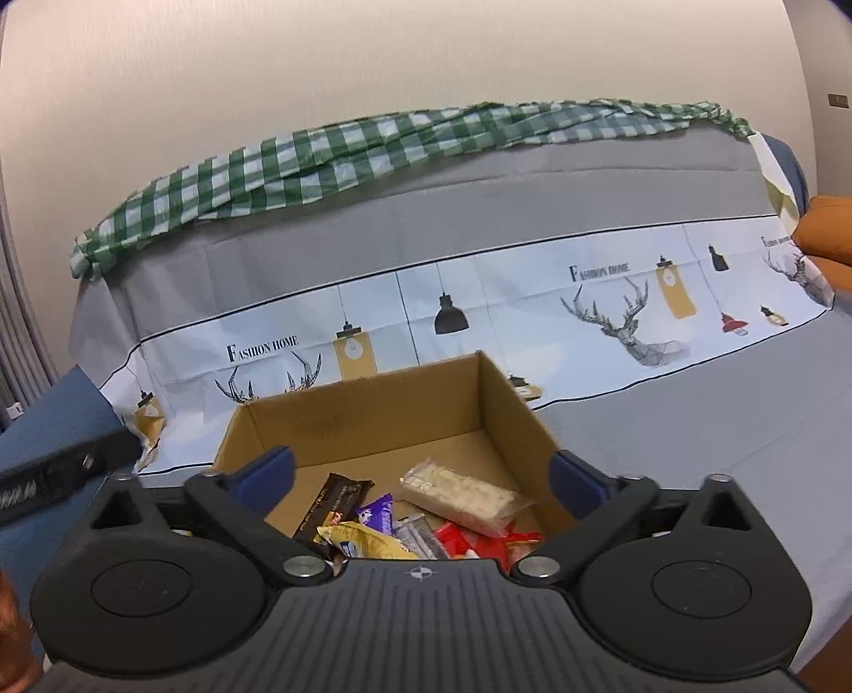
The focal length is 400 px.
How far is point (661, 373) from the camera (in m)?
0.539
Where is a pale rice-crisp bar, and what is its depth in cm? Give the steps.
Pixel: (463, 493)
Opposite edges: (452, 522), (471, 476)
Size in pixels = √((471 − 452)² + (522 − 476)²) = 50 px
Physical size ≈ 4.4 cm
Distance = focal length × physical size / size in pixels = 400 × 4.4 / 50 = 35.2 cm
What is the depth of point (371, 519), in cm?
33.9
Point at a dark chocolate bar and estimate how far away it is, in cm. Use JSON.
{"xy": [335, 501], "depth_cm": 37.3}
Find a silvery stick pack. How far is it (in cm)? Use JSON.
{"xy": [420, 536], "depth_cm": 31.5}
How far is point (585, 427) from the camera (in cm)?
47.4
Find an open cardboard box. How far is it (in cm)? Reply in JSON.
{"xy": [373, 420], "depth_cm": 43.8}
